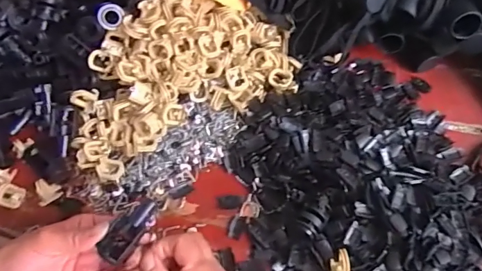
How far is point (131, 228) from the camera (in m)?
0.317
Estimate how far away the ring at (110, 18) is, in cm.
43.2
